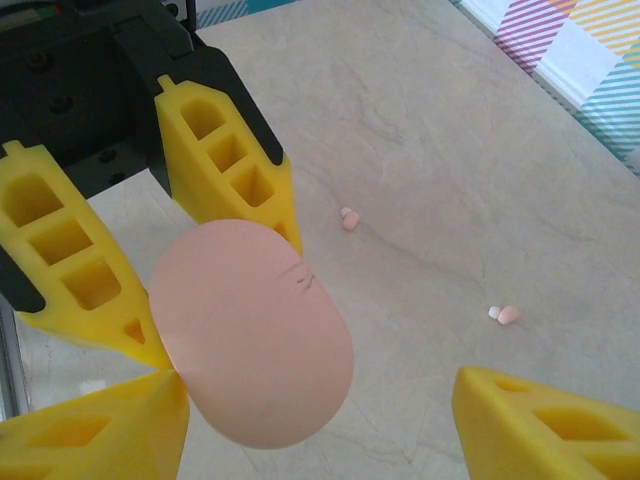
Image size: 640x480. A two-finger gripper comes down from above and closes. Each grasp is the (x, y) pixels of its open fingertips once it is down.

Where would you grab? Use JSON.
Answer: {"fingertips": [[501, 299], [504, 334]]}

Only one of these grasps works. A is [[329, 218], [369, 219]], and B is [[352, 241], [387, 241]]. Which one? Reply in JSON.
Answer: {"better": "A", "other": "misses"}

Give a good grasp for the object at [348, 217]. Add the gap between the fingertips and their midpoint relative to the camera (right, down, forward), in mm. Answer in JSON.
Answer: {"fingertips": [[332, 219], [366, 220]], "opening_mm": 38, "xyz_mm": [38, -24, 440]}

